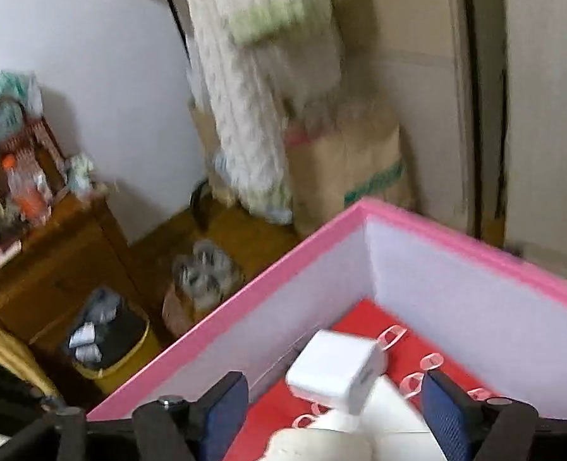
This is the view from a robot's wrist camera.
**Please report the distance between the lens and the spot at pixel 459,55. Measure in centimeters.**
Roughly 105.1 cm.

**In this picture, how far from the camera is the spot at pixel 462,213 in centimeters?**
Roughly 134.2 cm.

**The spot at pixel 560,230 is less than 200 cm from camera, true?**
Yes.

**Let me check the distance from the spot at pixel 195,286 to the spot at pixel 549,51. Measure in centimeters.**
Roughly 114.5 cm.

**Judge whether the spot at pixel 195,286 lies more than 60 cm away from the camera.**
Yes.

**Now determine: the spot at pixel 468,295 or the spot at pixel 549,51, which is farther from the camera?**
The spot at pixel 549,51.

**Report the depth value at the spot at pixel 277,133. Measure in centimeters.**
Roughly 89.4 cm.

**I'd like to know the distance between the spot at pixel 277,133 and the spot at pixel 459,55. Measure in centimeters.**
Roughly 52.6 cm.

